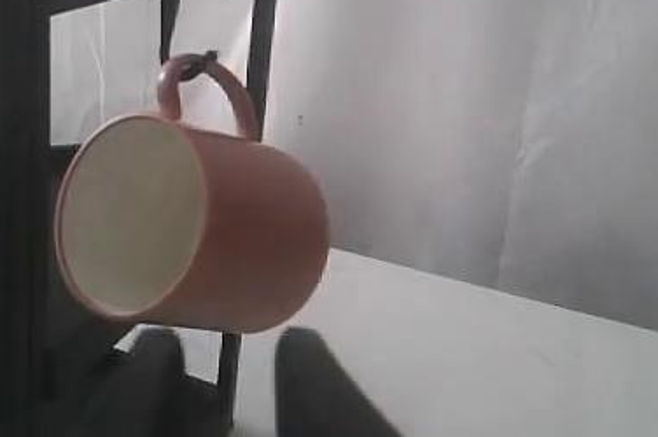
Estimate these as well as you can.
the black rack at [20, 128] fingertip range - 19.2 centimetres
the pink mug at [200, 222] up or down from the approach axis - down
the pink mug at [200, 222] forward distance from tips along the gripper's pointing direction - 19.2 centimetres
